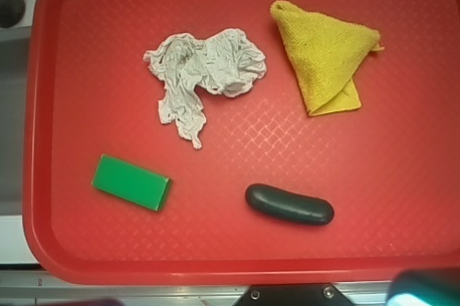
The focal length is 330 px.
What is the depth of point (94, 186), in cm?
26.9
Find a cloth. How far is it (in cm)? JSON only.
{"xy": [322, 53], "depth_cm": 25.8}
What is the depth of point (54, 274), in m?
0.272
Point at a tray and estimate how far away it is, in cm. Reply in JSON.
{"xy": [444, 157], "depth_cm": 28.5}
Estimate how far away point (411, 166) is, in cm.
28.4
